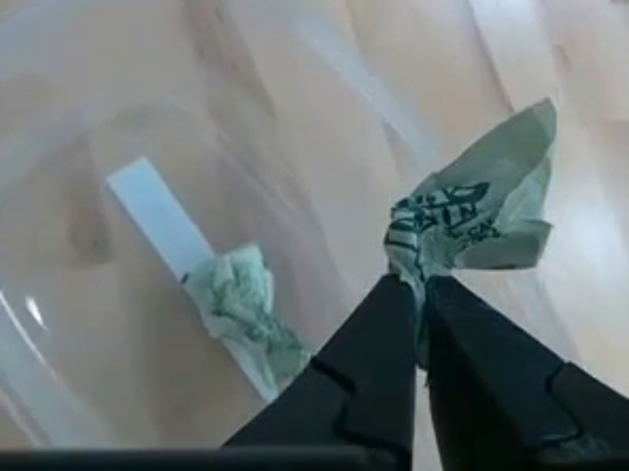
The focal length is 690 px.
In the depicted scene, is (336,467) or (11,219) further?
(11,219)

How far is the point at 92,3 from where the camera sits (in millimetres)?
183

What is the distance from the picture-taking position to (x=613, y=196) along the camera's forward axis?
0.249 metres

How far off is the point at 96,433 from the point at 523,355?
0.110 metres

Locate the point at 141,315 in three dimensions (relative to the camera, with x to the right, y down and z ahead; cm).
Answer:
(-4.0, 1.8, 16.7)

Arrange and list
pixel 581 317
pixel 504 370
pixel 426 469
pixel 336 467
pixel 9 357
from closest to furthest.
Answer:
pixel 336 467 < pixel 504 370 < pixel 9 357 < pixel 426 469 < pixel 581 317

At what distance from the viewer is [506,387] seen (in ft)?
0.228

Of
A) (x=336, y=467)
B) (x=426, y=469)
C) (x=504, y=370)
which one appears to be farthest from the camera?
(x=426, y=469)

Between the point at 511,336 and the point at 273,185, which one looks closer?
the point at 511,336

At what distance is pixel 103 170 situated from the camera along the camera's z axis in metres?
0.172

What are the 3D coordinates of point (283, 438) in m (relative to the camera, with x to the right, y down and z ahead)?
(-0.003, 0.018, 0.062)

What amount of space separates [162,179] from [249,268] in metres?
0.033

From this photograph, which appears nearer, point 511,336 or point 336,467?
point 336,467

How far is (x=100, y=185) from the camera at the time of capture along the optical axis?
0.171 meters

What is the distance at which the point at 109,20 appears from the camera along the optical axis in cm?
18.4

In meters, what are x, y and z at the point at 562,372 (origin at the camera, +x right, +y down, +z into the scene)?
(0.026, 0.014, 0.072)

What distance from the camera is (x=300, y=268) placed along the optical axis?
187 mm

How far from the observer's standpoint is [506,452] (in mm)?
66

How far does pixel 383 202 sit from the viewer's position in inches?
8.07

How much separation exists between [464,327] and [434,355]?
10 millimetres

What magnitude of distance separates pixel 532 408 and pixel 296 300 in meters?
0.121

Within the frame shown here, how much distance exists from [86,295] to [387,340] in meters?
0.101

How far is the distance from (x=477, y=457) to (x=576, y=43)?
23.1 centimetres
